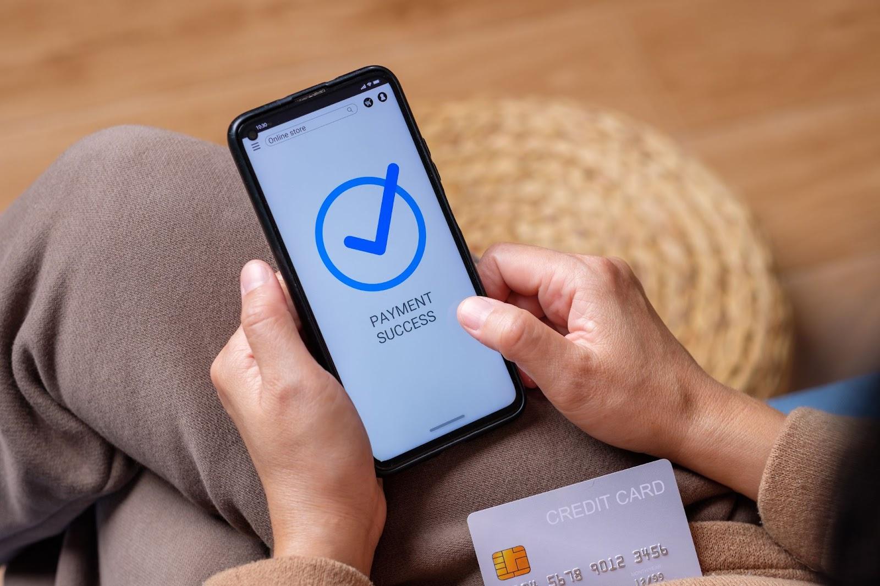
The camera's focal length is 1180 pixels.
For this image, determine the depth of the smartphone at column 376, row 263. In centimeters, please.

approximately 49.7 cm

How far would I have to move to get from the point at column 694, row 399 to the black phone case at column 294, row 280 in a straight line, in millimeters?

approximately 175 mm

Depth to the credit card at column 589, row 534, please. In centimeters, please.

approximately 47.5 cm

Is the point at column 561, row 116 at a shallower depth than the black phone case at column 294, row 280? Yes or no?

no

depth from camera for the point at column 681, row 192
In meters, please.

approximately 0.751 m

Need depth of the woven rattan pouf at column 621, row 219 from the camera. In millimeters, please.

approximately 740 mm

